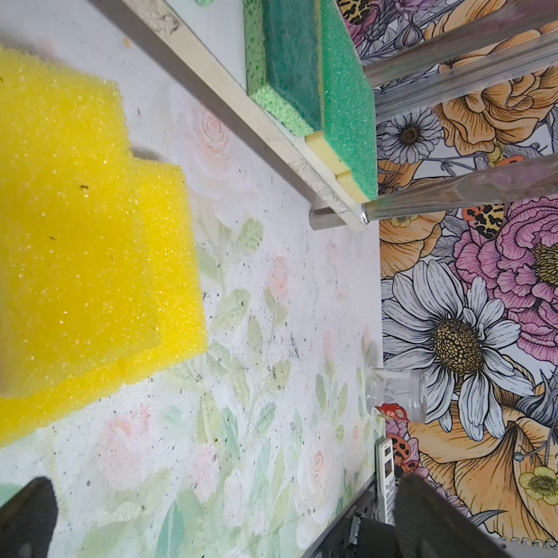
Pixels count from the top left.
With left and right reversed by mistake, which of the yellow sponge at (34, 141) or the green sponge at (279, 22) would be picked as 'the one on the right'?
Answer: The yellow sponge.
Which is safer from a crop that removes the top part of the photo, the green sponge at (279, 22) or the yellow sponge at (34, 141)?
Answer: The yellow sponge.
Which side of the green sponge at (279, 22), left or right in the camera view, faces away from the yellow sponge at (34, 141)?
Answer: Right.
Sorting the yellow sponge at (34, 141) and the green sponge at (279, 22) by pixel row counted from the top, largest first, which ends up first in the list: the green sponge at (279, 22) or the yellow sponge at (34, 141)?
Answer: The yellow sponge.
